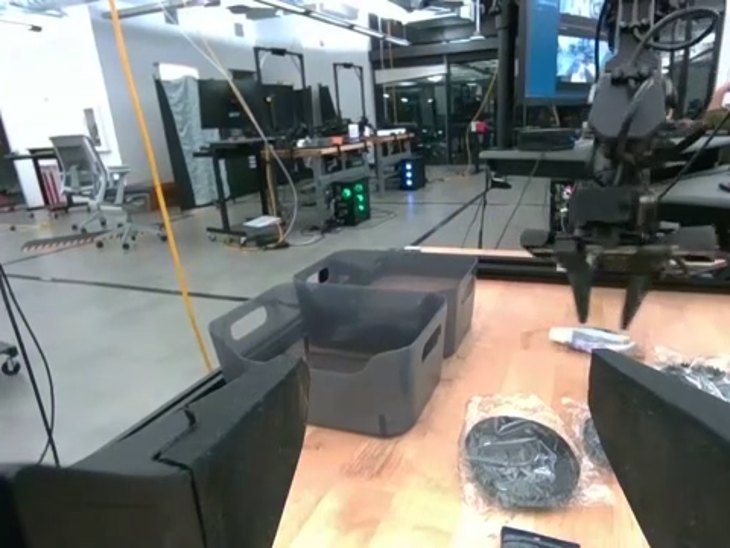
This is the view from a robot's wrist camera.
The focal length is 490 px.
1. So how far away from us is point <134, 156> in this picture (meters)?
5.23
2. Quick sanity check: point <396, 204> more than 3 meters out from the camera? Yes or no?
yes
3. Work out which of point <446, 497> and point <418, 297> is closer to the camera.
point <446, 497>
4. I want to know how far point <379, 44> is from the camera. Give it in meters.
5.31
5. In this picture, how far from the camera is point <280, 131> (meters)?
4.30
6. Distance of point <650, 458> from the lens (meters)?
0.08
